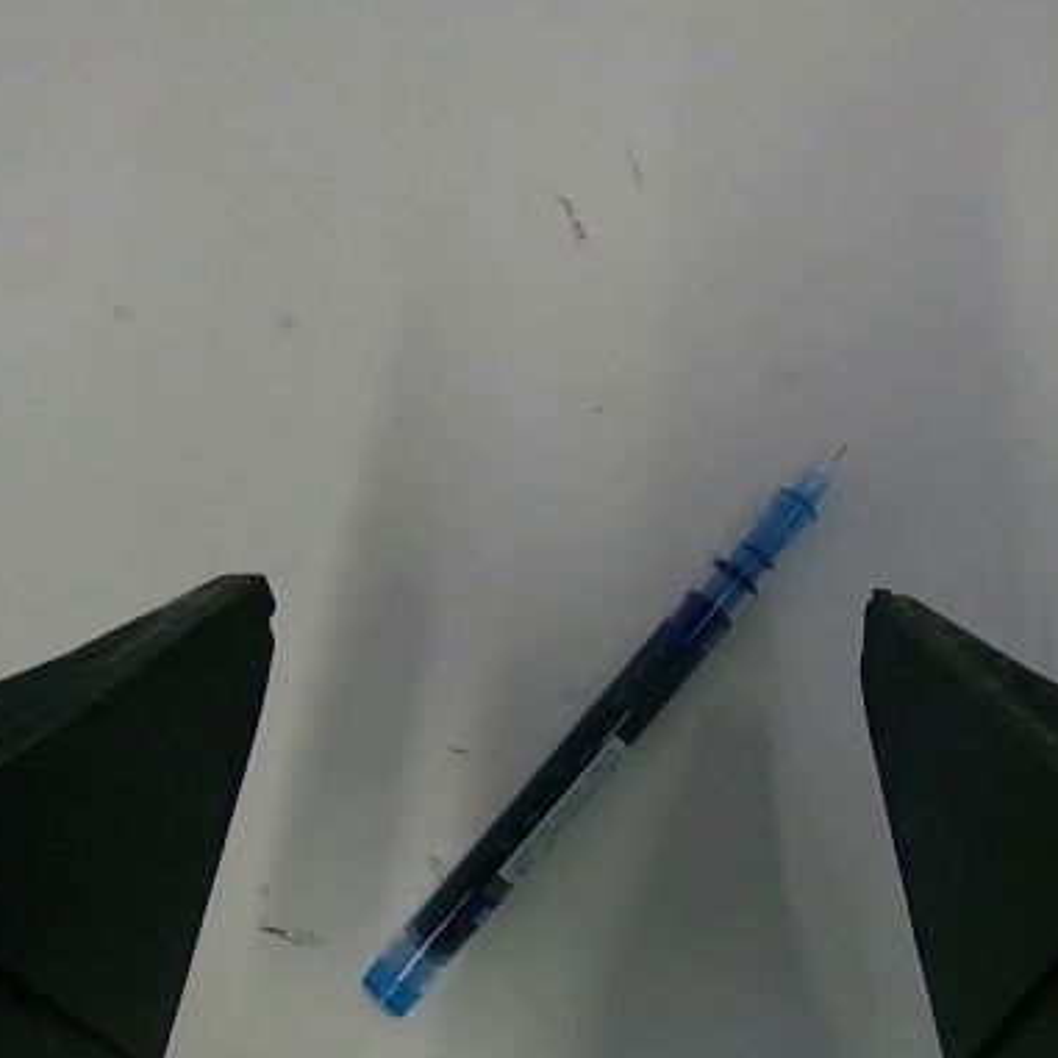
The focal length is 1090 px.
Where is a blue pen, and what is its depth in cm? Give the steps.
Pixel: (642, 690)
Edge pixels: (379, 1003), (826, 472)
Size in pixels = √((826 - 379)² + (1003 - 472)²) = 694 px
Real size ≈ 11.8 cm
Distance = focal length × real size / size in pixels = 1090 × 11.8 / 694 = 18.5 cm
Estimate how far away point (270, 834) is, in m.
0.193
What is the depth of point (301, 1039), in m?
0.180
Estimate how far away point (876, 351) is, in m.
0.206
